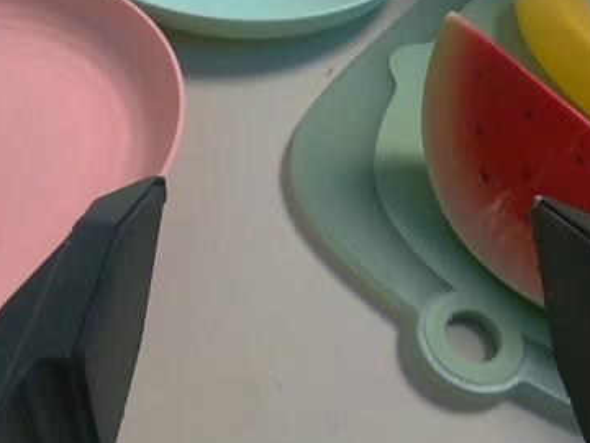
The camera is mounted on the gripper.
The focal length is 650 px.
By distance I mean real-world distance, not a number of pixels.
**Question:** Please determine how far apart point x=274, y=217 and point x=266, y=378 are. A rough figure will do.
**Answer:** approx 65 mm

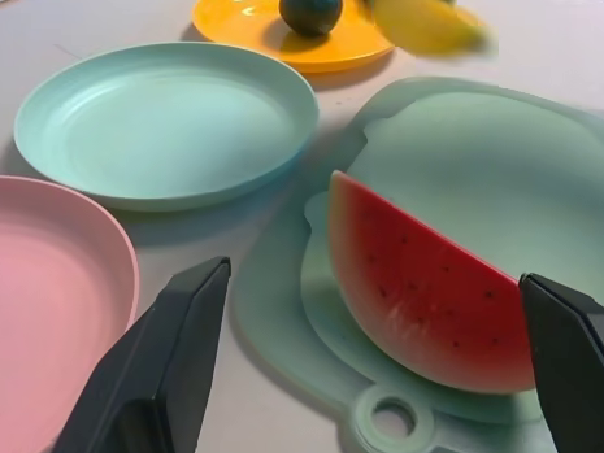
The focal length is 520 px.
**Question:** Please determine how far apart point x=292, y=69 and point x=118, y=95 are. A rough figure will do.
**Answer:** approx 134 mm

